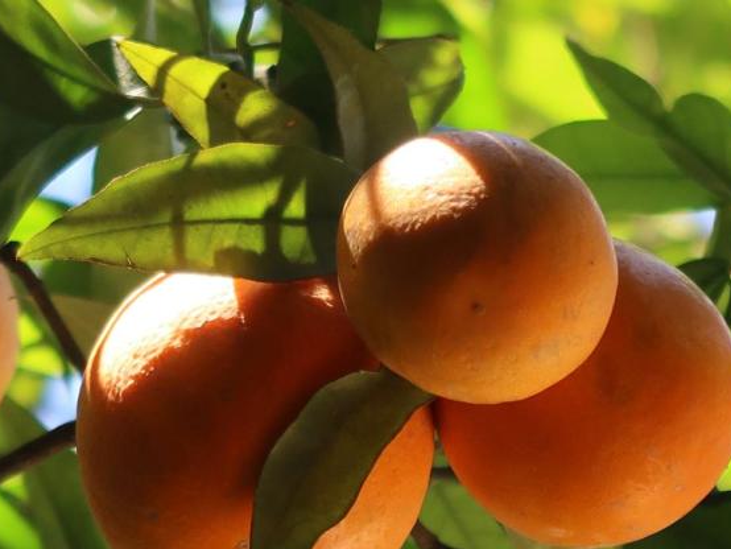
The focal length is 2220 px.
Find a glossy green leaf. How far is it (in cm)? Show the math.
Pixel: (213, 217)
Opposite edges: (21, 250), (343, 201)
Size in the image = √((343 − 21)² + (250 − 201)²) = 326 px
True size ≈ 6.8 cm
Distance = focal length × true size / size in the image = 2220 × 6.8 / 326 = 46.3 cm
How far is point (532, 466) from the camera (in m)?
0.45
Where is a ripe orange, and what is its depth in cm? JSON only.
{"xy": [221, 437], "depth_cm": 44.9}
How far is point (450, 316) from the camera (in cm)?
41.0
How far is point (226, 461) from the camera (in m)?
0.45
